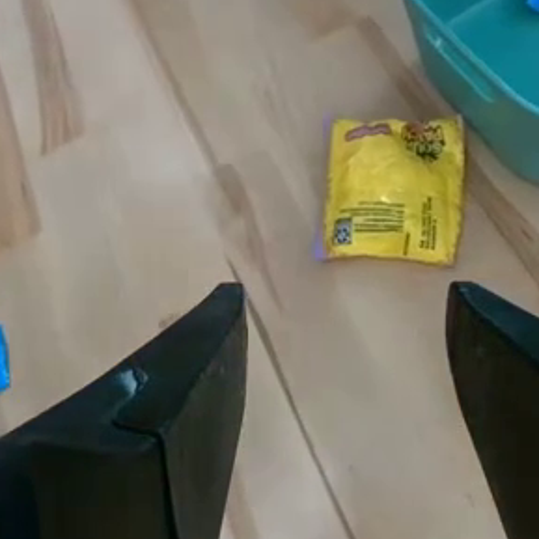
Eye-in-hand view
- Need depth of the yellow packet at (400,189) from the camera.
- approximately 28.0 centimetres
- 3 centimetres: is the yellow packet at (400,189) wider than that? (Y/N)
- Y
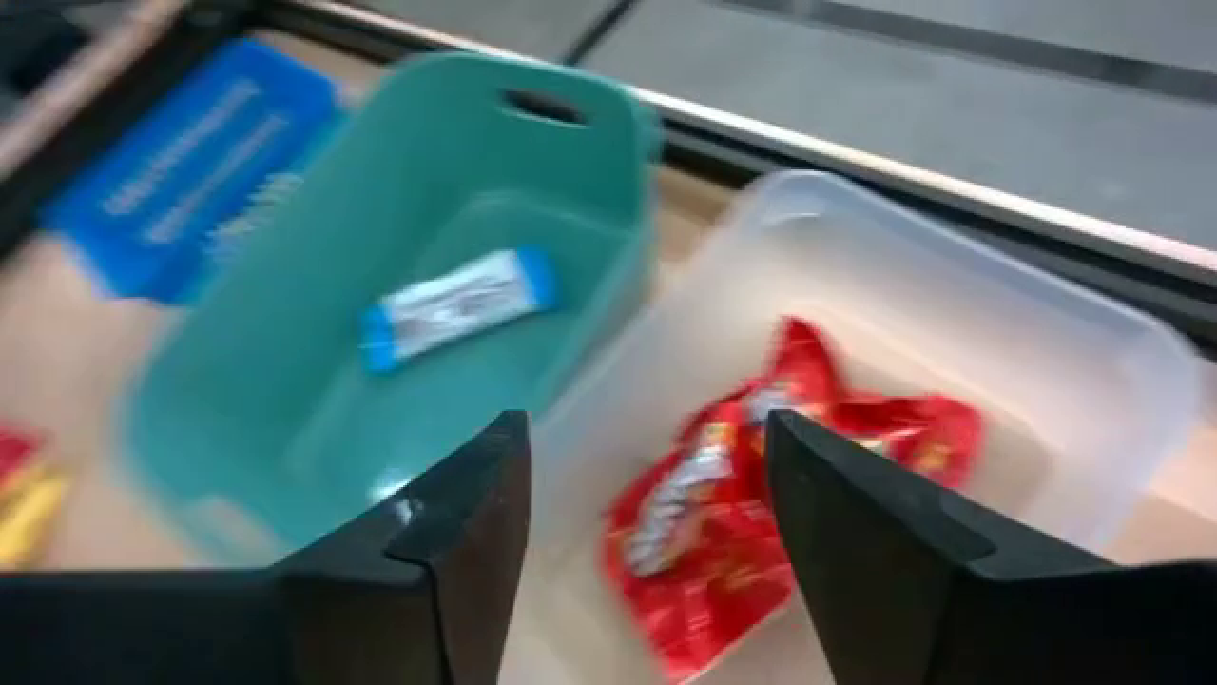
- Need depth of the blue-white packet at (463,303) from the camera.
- approximately 28.0 centimetres
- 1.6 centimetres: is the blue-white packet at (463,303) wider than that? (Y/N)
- Y
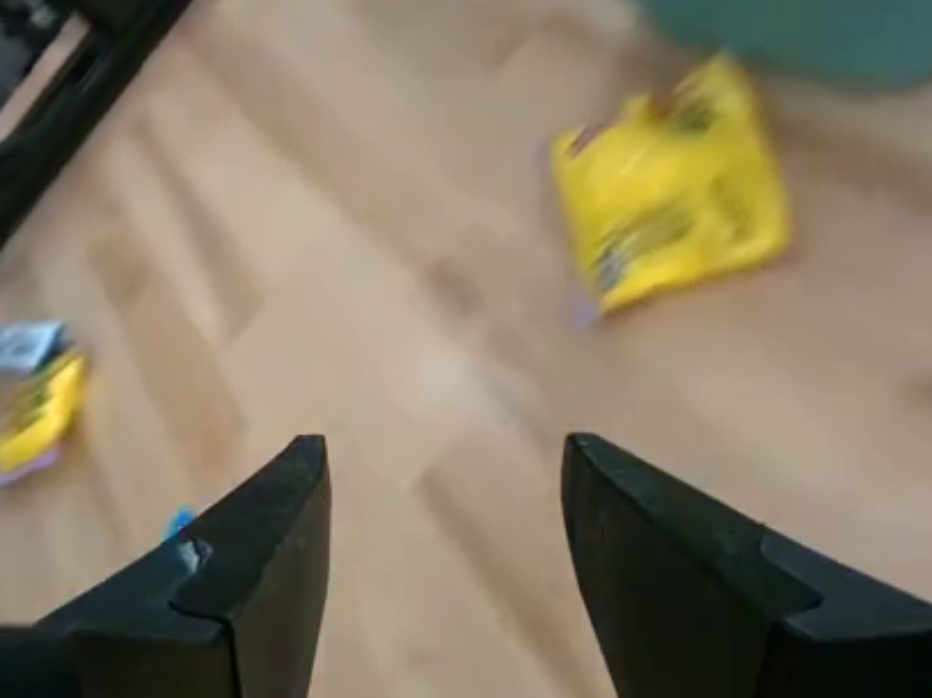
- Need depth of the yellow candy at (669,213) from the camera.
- approximately 22.7 centimetres
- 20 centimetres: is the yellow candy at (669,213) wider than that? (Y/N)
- N
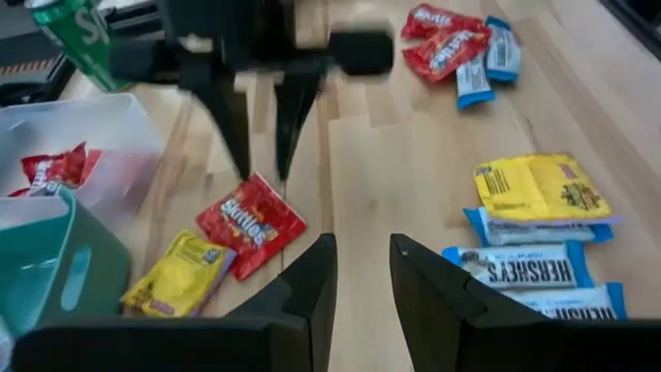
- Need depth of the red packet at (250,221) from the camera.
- approximately 29.3 centimetres
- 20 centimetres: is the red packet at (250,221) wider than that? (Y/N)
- N
